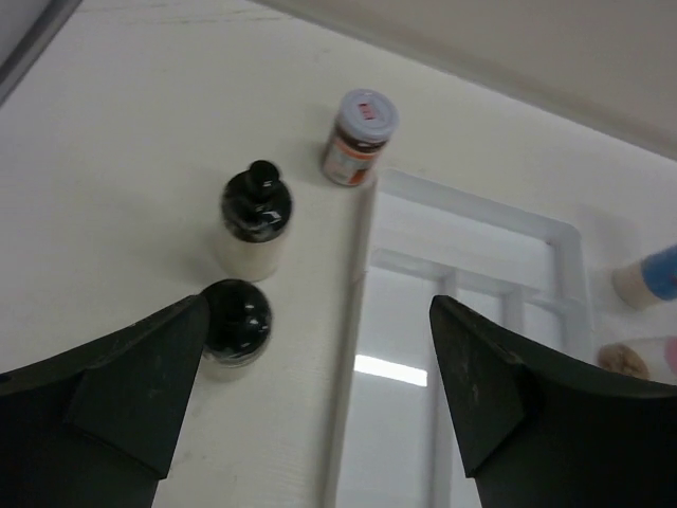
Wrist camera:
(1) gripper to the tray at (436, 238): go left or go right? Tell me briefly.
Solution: Right, no doubt.
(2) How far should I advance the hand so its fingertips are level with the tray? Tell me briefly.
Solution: About 9.6 inches along the axis.
